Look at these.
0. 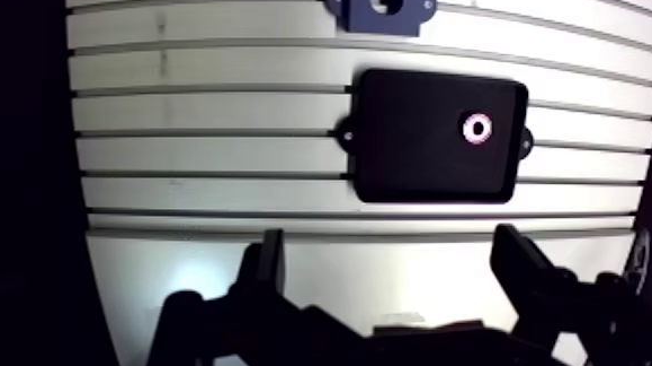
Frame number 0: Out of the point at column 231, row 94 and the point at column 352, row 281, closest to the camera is the point at column 231, row 94.
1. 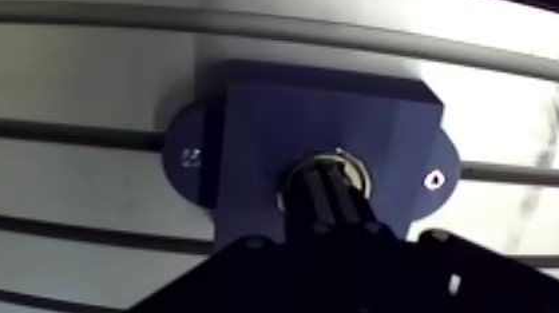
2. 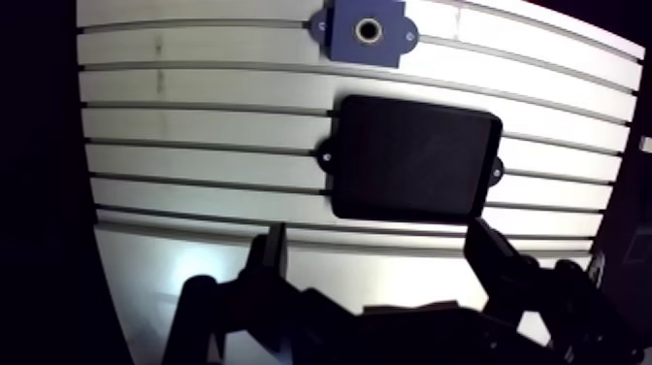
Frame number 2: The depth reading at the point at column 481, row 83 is 403 millimeters.
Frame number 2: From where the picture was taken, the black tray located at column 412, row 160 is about 437 millimeters away.
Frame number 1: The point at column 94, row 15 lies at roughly 176 millimeters from the camera.
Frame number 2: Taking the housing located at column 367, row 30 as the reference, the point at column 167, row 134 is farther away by 71 millimeters.
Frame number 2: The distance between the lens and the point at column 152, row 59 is 397 millimeters.
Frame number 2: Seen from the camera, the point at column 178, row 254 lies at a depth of 491 millimeters.
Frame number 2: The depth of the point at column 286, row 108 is 429 millimeters.
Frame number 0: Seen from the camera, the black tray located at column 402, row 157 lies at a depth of 487 millimeters.
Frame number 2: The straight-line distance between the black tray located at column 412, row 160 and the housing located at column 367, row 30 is 164 millimeters.
